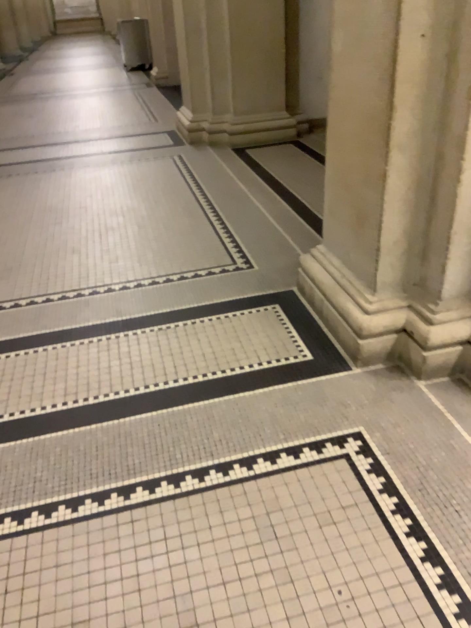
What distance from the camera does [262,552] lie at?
1450mm

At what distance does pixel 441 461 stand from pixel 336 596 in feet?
1.93

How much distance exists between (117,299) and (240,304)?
0.66m

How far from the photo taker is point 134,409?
6.55ft

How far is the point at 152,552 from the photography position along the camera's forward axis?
4.82ft

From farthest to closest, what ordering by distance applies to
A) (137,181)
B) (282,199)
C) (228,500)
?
(137,181) > (282,199) > (228,500)

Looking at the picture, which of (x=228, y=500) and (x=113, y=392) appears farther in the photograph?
(x=113, y=392)

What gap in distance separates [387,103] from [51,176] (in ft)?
12.2

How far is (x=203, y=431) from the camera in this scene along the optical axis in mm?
1875

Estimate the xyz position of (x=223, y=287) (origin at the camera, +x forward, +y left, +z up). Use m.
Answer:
(2.80, 0.06, 0.11)

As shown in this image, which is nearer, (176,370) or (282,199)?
(176,370)

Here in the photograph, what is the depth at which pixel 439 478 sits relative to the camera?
1.63m

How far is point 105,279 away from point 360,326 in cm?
152

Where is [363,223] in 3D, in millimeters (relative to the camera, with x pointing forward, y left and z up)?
(2100, -513, 335)

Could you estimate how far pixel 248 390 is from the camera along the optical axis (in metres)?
2.05

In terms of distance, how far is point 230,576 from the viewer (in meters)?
1.39

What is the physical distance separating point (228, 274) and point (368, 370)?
1.07 metres

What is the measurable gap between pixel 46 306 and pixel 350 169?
1.66 metres

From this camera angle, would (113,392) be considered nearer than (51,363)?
Yes

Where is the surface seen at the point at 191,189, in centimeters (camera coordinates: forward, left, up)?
(422, 35, 95)

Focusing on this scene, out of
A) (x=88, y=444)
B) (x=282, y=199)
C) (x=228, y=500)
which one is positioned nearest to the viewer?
(x=228, y=500)

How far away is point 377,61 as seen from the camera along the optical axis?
1.78 m

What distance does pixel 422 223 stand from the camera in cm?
193
